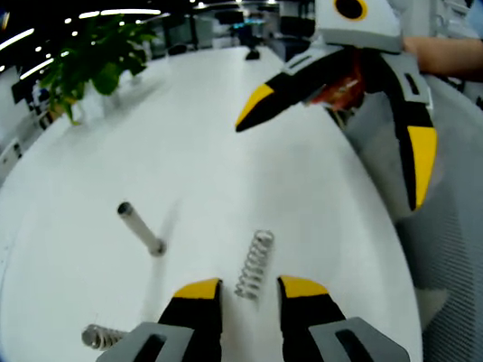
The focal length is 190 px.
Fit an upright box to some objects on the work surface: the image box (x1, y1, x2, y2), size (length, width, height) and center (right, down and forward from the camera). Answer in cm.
1. metal pin: [117, 201, 166, 256], [1.2, 1.1, 5.7], [-7.3, 3.9, 12.5] cm

